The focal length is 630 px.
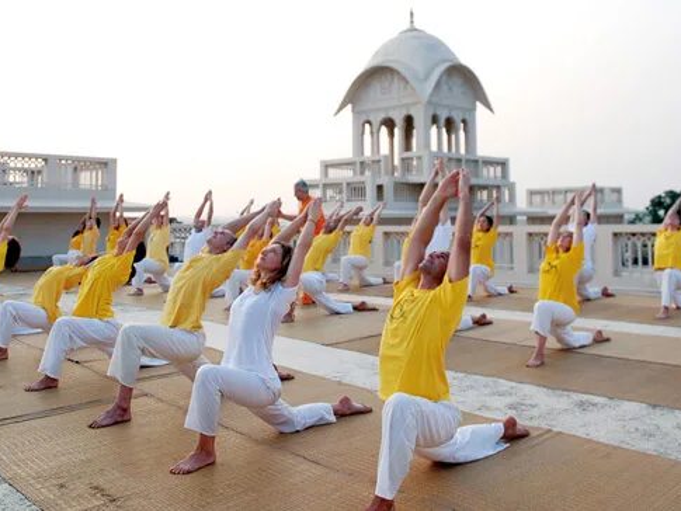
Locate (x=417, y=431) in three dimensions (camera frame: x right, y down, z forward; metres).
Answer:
(0.39, 0.89, 3.20)

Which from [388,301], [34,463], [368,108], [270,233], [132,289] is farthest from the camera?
[368,108]

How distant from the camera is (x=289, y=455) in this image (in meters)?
4.00

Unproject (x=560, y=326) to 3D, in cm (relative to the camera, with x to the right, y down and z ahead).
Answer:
(237, 76, 681)

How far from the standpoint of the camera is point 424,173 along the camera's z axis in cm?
2320

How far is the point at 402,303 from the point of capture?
3.52m

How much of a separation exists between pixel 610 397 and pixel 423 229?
2.74m

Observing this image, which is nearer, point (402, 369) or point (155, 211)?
point (402, 369)

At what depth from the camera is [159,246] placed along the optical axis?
12893 mm

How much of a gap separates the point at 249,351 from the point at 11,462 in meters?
1.63

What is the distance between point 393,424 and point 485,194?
23344 mm

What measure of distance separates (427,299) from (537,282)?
36.2ft

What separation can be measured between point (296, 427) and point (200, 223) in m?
8.18

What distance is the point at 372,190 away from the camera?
72.9 feet

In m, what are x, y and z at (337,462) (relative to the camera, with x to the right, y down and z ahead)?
(-0.02, 1.27, 3.87)

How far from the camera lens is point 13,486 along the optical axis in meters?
3.57

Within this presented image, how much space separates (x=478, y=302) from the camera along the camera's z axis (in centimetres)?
1143

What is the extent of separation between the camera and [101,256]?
19.5 feet

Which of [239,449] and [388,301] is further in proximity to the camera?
[388,301]

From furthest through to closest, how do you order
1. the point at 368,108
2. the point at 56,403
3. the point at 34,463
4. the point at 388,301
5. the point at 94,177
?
the point at 368,108 > the point at 94,177 > the point at 388,301 > the point at 56,403 > the point at 34,463

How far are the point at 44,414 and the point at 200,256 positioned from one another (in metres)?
1.74

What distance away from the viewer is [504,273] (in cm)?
1441

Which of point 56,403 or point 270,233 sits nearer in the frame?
point 56,403
